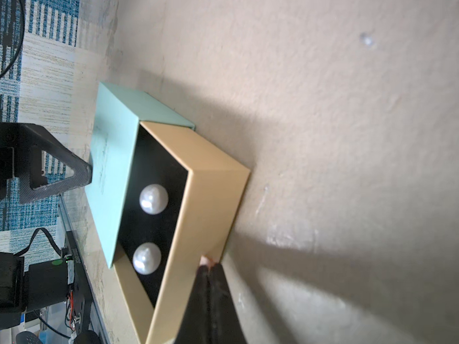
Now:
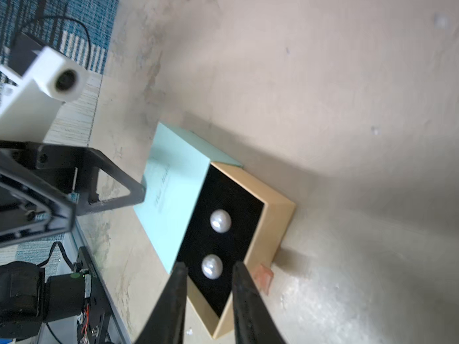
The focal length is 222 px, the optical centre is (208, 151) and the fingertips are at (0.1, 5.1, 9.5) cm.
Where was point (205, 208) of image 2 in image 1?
[138, 184]
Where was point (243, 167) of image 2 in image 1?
[194, 128]
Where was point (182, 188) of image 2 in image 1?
[117, 160]
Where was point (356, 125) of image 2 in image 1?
[335, 38]
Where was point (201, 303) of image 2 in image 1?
[140, 303]
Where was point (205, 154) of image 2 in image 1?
[137, 113]
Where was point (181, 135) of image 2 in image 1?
[119, 95]
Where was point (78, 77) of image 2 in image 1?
out of view
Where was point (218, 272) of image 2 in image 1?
[153, 266]
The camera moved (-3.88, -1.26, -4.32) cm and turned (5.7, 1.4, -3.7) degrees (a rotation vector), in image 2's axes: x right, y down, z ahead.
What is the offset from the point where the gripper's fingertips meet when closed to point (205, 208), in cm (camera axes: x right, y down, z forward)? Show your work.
Match in image 1: (138, 184)
Lens distortion: small
Without the rotation = (138, 184) rotated by (-5.7, -1.4, 3.7) degrees = (128, 202)
Disparity in x = 128 − 205 = -77 px
Pixels from centre = 128 − 208 = -80 px
Depth = (focal length × move right − pixels from centre × move ahead) / disparity = (222 × (-3.88) − (-80) × (-4.32)) / (-77) = (-861.36 − 345.6) / (-77) = -1206.96 / (-77) = 15.7 cm
Right of the camera ≈ -0.2 cm
Down from the camera ≈ 3.8 cm
From the fingertips = (right, down, depth) − fingertips = (-0.2, 3.8, 15.7) − (0.1, 5.1, 9.5) = (-0.3, -1.3, 6.2) cm
Between the fingers? no
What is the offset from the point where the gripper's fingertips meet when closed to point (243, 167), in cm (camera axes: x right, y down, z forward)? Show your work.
Match in image 1: (194, 128)
Lens distortion: small
Without the rotation = (194, 128) rotated by (-5.7, -1.4, 3.7) degrees = (189, 149)
Disparity in x = 189 − 243 = -54 px
Pixels from centre = 189 − 208 = -19 px
Depth = (focal length × move right − pixels from centre × move ahead) / disparity = (222 × (-3.88) − (-19) × (-4.32)) / (-54) = (-861.36 − 82.08) / (-54) = -943.44 / (-54) = 17.5 cm
Right of the camera = (x − centre x) × depth / focal length = (243 − 208) × 17.5 / 222 = 2.8 cm
Down from the camera = (y − centre y) × depth / focal length = (167 − 151) × 17.5 / 222 = 1.3 cm
From the fingertips = (right, down, depth) − fingertips = (2.8, 1.3, 17.5) − (0.1, 5.1, 9.5) = (2.7, -3.8, 8.0) cm
Between the fingers? no
